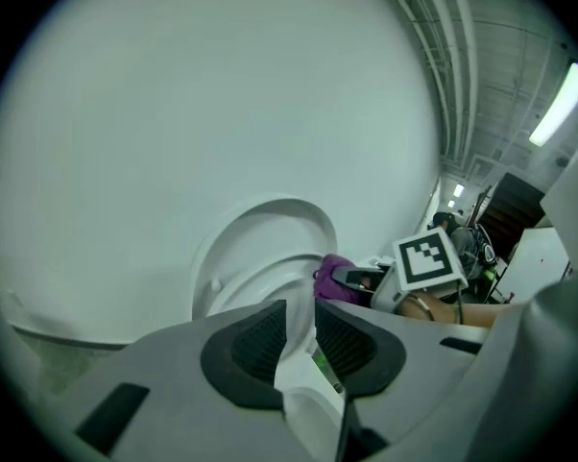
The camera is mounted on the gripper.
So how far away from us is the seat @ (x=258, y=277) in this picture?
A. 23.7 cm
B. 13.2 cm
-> A
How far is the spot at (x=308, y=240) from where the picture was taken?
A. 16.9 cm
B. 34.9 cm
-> B
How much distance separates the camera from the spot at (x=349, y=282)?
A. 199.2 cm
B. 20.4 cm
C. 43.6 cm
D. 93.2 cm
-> B
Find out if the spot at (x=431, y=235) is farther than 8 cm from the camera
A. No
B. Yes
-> B
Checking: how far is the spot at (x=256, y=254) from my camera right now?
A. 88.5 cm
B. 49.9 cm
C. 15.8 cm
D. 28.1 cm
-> D
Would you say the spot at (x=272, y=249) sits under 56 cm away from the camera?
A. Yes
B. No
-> A
